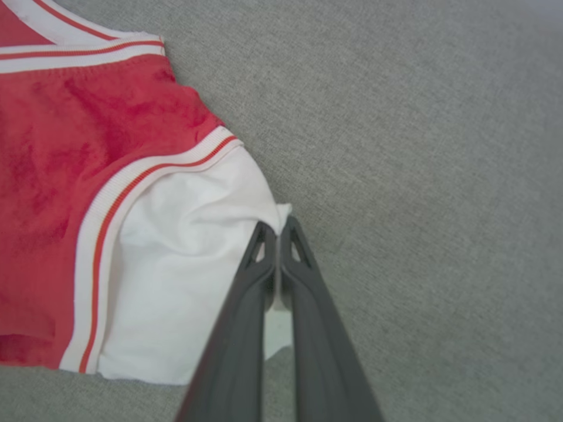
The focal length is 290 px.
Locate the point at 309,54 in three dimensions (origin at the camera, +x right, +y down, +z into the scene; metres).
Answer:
(0.017, -0.099, 0.179)

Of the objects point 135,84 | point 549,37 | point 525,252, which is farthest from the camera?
point 549,37

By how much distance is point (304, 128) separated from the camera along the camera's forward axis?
171mm

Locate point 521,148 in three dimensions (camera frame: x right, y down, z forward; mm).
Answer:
(158, -41, 187)

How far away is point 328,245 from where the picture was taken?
163 millimetres

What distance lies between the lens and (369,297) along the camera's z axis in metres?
0.163

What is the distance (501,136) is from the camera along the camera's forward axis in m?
0.187

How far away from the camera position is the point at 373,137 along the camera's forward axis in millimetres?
175

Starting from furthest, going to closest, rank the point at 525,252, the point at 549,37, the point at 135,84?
the point at 549,37, the point at 525,252, the point at 135,84

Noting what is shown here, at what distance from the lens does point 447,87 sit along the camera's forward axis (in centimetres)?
18.8

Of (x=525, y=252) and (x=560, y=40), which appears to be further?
(x=560, y=40)

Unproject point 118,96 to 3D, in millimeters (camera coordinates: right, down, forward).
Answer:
(-91, -64, 153)

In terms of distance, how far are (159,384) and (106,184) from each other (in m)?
0.109

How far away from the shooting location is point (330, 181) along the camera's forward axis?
16.8 centimetres

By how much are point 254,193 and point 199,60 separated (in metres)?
0.099

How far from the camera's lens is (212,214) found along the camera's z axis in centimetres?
13.0

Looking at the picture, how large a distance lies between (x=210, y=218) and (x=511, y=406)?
0.671ft

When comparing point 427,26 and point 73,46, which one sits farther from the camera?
point 427,26

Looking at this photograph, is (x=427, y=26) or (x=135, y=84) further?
(x=427, y=26)

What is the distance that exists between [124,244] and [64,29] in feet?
0.463

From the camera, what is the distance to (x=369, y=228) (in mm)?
167

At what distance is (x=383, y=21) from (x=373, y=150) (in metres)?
0.095

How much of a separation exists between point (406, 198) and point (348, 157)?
0.042 meters
